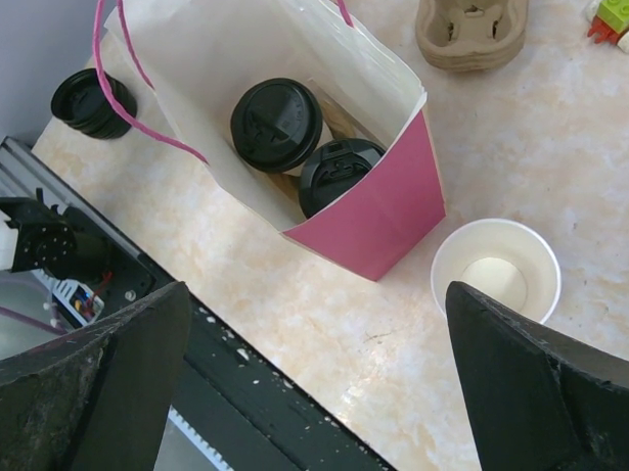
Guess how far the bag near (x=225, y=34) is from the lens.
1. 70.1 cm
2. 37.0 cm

2

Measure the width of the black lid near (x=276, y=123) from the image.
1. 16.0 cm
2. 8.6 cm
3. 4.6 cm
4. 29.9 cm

2

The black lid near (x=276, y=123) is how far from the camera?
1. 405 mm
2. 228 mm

1

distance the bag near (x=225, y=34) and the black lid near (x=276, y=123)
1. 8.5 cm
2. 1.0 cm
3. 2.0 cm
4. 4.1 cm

1

